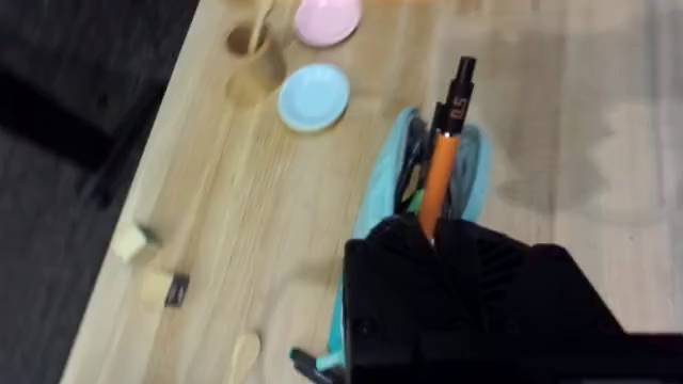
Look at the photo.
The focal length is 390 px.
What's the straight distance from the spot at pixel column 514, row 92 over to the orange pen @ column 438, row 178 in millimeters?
280 mm
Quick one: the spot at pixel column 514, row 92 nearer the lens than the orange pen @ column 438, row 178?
No
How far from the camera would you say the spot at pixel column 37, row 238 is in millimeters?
1467 mm
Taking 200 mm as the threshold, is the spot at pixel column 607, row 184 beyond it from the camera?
Yes
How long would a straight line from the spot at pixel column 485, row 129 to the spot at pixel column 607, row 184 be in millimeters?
122 mm
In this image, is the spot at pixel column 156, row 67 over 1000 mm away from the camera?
Yes
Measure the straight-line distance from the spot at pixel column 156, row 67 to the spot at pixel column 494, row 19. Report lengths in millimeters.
1550 mm
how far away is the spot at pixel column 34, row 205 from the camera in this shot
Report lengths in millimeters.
1516 mm
